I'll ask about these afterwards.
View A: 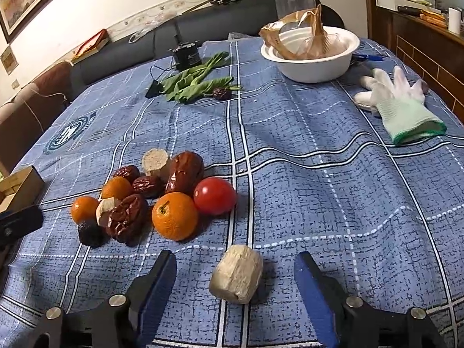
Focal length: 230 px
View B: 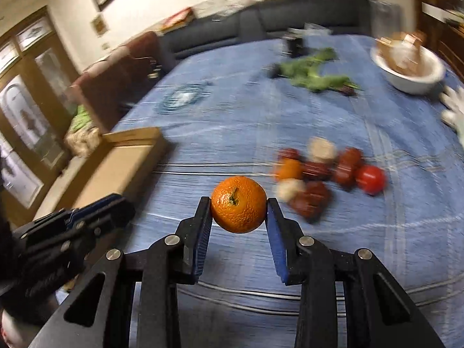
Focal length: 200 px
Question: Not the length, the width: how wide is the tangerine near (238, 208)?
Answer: About 3.2 centimetres.

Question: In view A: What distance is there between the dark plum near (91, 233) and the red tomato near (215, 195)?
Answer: roughly 12.0 centimetres

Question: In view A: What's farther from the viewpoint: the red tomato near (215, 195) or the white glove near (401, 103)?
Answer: I think the white glove.

